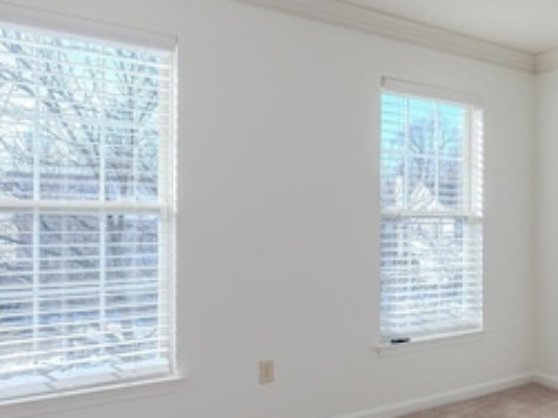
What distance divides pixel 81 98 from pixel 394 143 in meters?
1.79

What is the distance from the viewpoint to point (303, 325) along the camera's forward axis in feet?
11.8

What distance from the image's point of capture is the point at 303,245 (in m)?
3.61

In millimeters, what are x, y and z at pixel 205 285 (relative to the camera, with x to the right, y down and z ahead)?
(-331, 395, 3380)

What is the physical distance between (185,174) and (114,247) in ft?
1.57

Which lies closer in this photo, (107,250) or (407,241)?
(107,250)

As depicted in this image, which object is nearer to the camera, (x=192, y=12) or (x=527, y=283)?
(x=192, y=12)

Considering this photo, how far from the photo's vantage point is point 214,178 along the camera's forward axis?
134 inches

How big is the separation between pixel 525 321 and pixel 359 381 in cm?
151

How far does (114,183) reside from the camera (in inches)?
129

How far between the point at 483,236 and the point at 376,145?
1.10m

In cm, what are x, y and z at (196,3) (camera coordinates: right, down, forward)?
(-37, -105, 339)

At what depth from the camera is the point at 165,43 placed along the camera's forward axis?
332cm

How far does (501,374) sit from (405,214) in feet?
4.79

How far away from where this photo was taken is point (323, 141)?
3673mm

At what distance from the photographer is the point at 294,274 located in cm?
359

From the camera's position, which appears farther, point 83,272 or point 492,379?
point 492,379

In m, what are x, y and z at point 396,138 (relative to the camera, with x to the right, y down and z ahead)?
(0.78, -0.46, 3.96)

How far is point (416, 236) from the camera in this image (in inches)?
159

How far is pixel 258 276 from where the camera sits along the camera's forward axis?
138 inches

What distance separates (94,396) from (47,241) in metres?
0.74
